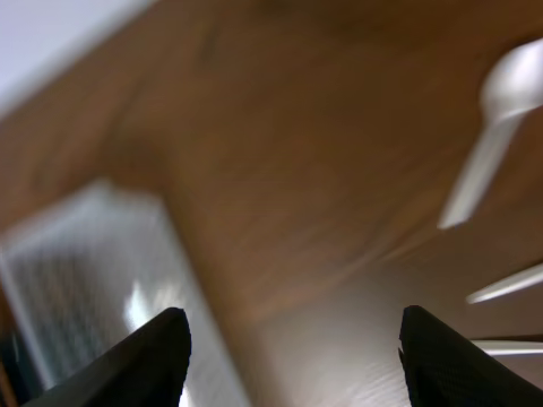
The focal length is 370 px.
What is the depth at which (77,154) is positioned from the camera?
1.370 feet

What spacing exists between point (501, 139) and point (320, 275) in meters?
0.202

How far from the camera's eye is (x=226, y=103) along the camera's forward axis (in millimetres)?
373

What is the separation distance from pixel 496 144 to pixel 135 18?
382 millimetres

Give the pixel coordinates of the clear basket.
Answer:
[100,293]

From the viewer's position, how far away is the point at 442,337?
0.072 meters

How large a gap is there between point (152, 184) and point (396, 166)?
0.819 feet

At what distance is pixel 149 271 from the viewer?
393 millimetres

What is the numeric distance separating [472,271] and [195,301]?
26.8 centimetres

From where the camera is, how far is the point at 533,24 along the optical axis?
30.2cm

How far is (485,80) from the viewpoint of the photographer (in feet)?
1.023

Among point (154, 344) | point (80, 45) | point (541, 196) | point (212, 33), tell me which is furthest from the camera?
point (80, 45)

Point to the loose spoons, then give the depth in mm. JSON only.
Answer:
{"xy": [507, 114], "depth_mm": 308}

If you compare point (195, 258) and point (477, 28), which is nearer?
point (477, 28)

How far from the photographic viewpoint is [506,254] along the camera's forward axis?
0.309 meters

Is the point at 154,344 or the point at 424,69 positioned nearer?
the point at 154,344

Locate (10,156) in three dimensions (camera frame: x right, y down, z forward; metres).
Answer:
(-0.303, -0.055, 0.438)

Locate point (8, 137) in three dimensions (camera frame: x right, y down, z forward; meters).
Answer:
(-0.306, -0.077, 0.439)

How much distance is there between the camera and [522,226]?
1.003 ft
